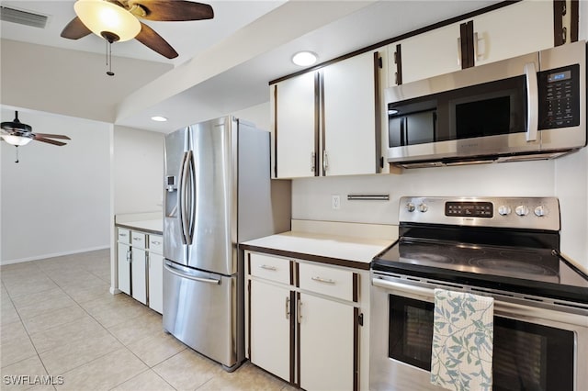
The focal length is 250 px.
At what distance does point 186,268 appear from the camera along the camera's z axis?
2029mm

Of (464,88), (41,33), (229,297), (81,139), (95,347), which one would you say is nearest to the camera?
(464,88)

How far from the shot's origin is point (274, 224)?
2.17 meters

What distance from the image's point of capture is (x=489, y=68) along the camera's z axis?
3.96ft

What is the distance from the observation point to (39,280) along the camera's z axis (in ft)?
12.2

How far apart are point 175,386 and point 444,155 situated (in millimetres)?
2184

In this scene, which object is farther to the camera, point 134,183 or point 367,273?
point 134,183

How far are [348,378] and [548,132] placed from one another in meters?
1.52

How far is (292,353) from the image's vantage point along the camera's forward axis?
1.57 m

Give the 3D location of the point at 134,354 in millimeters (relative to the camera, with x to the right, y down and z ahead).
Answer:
(-1264, 1264, 2014)

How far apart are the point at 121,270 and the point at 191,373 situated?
1.96 meters

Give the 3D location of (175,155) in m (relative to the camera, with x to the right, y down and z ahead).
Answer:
(-1.01, -0.34, 2.16)

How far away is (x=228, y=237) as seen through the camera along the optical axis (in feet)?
5.83

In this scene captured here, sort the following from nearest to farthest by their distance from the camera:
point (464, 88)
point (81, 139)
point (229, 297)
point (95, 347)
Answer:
point (464, 88)
point (229, 297)
point (95, 347)
point (81, 139)

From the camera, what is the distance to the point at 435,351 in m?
1.03

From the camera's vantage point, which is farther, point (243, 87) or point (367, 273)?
point (243, 87)

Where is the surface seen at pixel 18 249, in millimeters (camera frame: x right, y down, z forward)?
(-4990, 975, 4605)

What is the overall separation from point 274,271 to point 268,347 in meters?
0.51

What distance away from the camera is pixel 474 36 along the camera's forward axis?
1.29m

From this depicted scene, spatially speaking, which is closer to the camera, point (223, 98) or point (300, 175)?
point (300, 175)

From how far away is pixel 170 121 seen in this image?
3.27 meters

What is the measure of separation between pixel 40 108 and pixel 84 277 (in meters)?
2.47

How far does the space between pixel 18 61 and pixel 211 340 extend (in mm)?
3635
